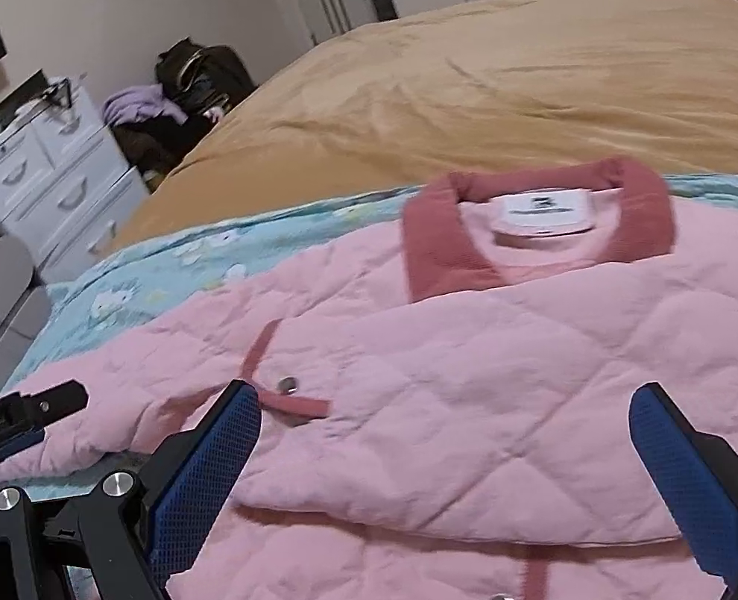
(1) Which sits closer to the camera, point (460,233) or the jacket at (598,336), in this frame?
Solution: The jacket at (598,336)
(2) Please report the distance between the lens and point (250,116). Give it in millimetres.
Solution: 988 millimetres
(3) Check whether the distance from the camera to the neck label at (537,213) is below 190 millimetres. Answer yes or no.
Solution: No
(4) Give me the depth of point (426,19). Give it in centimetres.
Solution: 125.0 centimetres
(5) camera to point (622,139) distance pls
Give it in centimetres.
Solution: 43.9 centimetres
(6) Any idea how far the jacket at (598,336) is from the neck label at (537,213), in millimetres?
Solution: 165 millimetres
